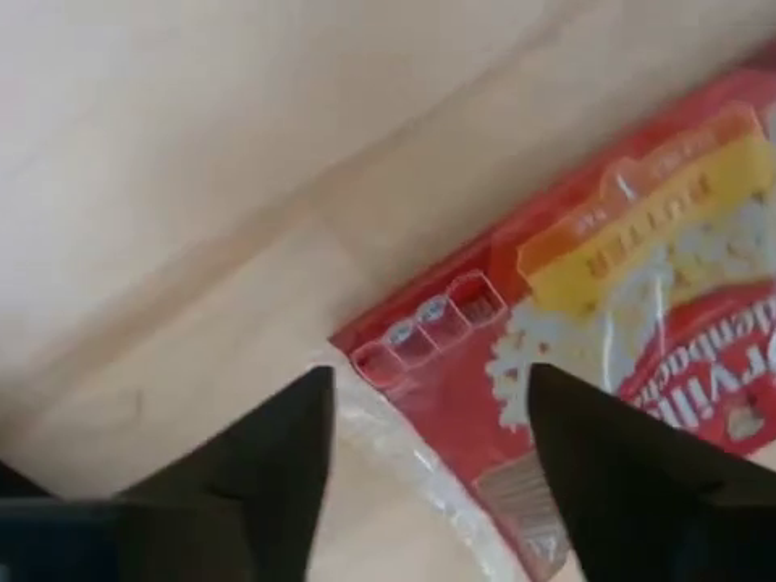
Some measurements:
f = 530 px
> how far sideways is the popcorn bag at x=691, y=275 from the tool tip
A: 6.5 cm right
B: 6.5 cm left
A: 6.5 cm right
> How far away along the pointing direction is the popcorn bag from the gripper fingertips?
A: 2.8 cm
B: 1.5 cm
A: 2.8 cm
